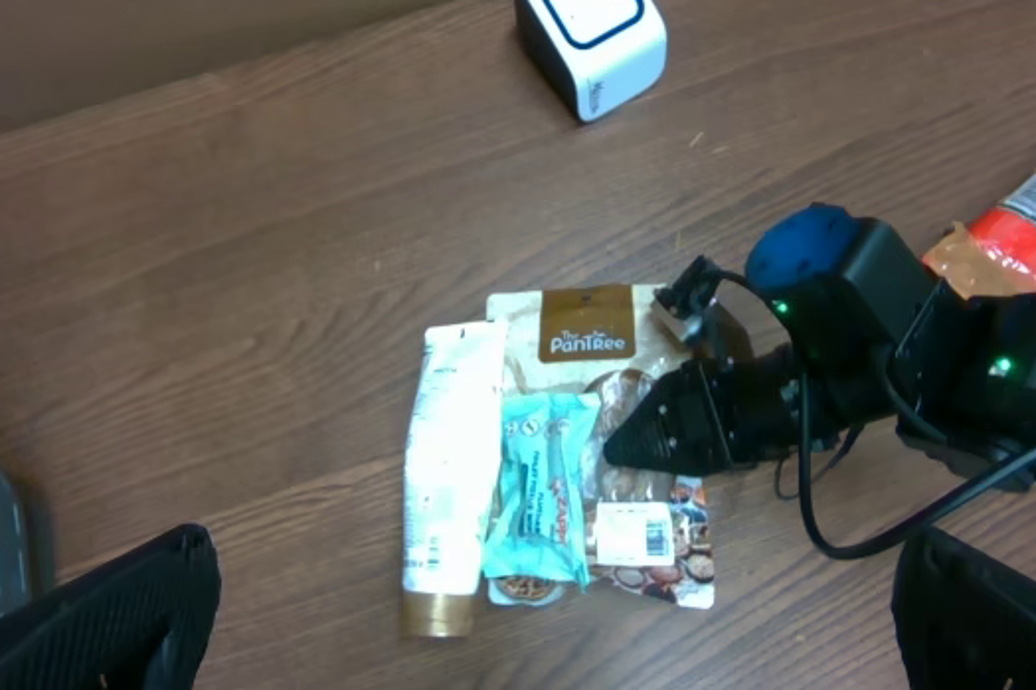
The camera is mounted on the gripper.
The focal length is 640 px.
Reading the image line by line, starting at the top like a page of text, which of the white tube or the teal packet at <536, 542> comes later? the teal packet
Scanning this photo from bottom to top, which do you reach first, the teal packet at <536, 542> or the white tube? the teal packet
